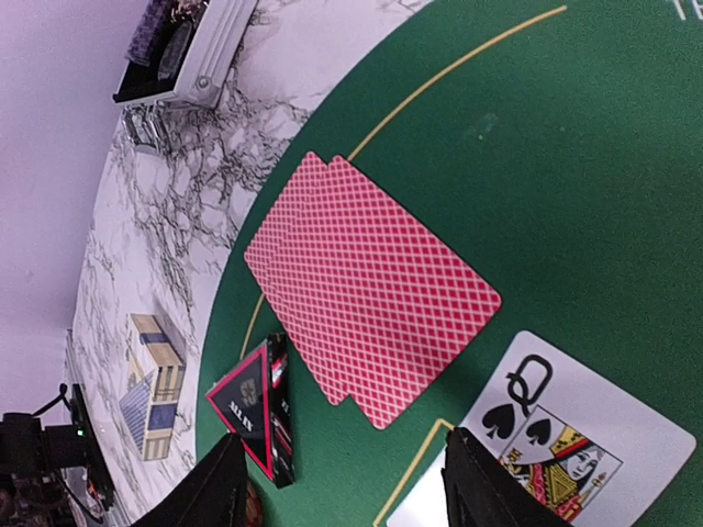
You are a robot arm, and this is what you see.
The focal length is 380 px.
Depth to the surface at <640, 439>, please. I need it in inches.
Looks like 2.8 inches.
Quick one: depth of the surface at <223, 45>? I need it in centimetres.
Somewhere near 21.6 centimetres.
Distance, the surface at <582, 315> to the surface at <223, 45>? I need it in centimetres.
Best guess: 25.0 centimetres.
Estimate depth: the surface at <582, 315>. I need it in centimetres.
Around 8.7 centimetres.
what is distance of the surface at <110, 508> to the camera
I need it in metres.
0.359 metres or so.
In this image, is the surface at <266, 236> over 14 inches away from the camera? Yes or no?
No.
